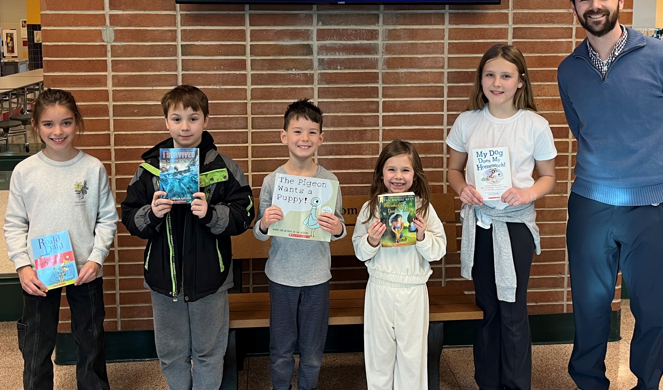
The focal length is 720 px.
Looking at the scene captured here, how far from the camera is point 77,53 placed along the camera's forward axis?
12.0ft

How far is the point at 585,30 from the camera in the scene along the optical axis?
351 cm

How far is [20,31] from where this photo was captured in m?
8.05

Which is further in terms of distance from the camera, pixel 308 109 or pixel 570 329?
pixel 570 329

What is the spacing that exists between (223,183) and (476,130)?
1.15 m

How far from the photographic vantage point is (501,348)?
10.8 ft

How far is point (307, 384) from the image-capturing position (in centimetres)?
319

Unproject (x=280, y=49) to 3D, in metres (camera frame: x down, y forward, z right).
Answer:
(-0.76, 3.79, -0.27)

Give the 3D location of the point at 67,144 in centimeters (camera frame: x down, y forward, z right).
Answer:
(-21, 300, -111)

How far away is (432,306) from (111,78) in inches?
78.3

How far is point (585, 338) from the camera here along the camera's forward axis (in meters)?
3.34

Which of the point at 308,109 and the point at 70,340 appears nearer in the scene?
the point at 308,109

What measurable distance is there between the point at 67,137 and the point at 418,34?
1.90 meters

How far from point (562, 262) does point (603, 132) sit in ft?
3.91

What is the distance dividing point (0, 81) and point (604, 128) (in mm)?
7111

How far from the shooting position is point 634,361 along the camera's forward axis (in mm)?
3249

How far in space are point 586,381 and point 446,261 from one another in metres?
1.01

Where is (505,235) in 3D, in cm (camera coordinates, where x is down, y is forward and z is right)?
(18, 319, 76)

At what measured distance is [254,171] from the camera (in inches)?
152

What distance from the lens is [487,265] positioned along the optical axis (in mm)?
3251
